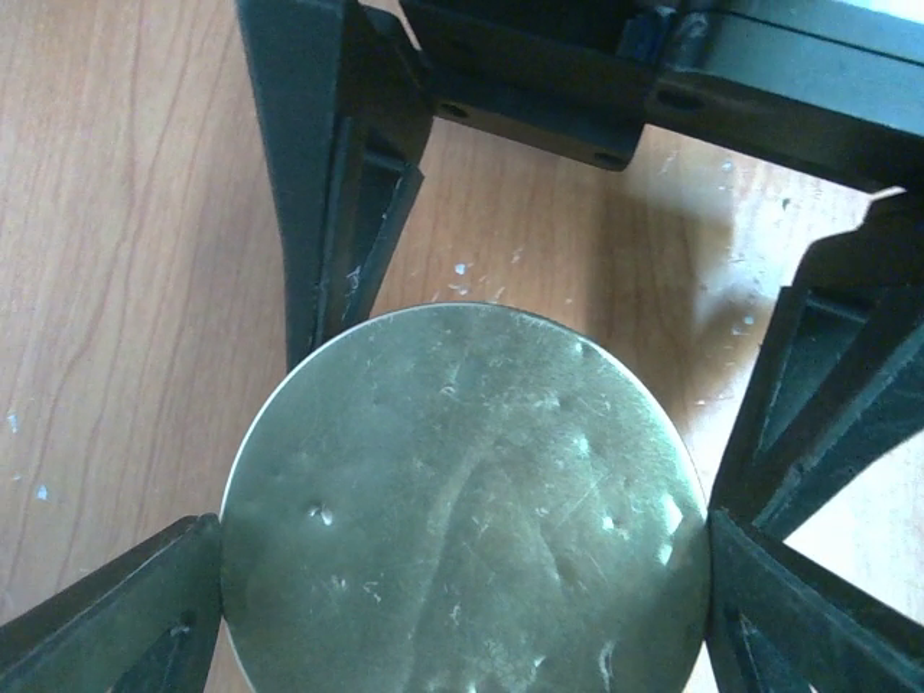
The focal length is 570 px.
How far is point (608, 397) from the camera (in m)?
0.10
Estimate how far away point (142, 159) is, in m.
0.18
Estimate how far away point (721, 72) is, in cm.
7.6
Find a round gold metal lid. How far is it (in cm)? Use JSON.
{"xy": [464, 511], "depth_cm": 9.4}
